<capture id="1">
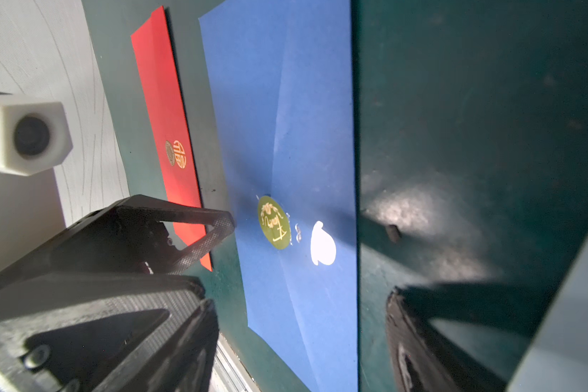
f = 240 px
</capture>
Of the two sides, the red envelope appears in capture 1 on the left.
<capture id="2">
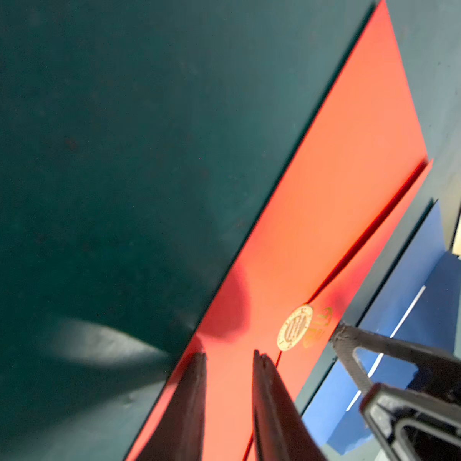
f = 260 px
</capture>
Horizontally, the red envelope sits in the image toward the right.
